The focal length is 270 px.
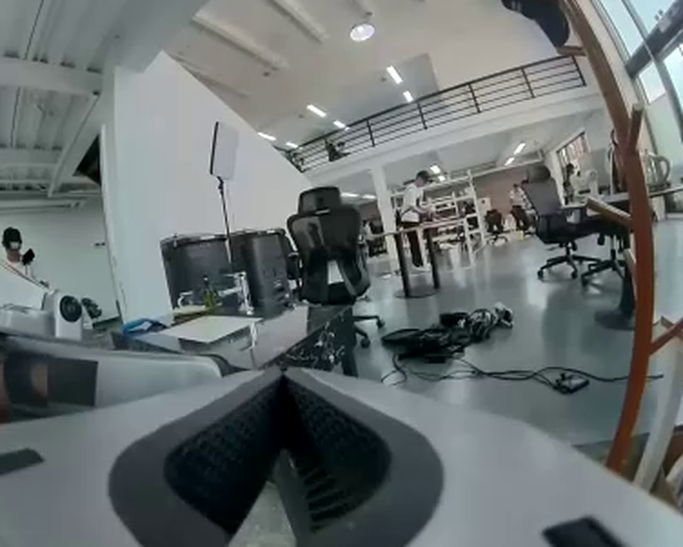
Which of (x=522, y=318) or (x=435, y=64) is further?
(x=435, y=64)

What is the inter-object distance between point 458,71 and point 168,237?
22.834 feet

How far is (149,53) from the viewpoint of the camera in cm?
129.8

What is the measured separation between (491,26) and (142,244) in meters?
7.936

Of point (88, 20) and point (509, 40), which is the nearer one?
point (88, 20)

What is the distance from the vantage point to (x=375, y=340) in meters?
2.101

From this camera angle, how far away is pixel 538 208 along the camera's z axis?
2702 mm

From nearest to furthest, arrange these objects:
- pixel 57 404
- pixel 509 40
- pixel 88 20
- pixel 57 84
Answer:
pixel 57 404
pixel 88 20
pixel 57 84
pixel 509 40

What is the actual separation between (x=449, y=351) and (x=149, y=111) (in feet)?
9.020

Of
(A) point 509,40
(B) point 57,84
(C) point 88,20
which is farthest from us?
(A) point 509,40

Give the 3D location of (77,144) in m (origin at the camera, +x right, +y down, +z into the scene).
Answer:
(-2.837, -1.362, 1.928)

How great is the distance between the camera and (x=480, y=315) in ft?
6.167

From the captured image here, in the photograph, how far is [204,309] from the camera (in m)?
1.247

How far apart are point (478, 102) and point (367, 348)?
6273 mm

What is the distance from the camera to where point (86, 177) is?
2.728 m

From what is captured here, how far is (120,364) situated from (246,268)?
112.05 inches

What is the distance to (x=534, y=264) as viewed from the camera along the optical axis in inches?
134.37

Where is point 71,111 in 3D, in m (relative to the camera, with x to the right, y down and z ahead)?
(-2.727, -1.632, 1.681)

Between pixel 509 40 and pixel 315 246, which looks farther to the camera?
pixel 509 40

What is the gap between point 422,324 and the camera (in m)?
2.272

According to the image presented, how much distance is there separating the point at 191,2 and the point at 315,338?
199.4 cm

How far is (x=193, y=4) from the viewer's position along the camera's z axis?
3.438 feet

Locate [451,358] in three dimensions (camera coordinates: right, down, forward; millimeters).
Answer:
(653, 505, 1613)
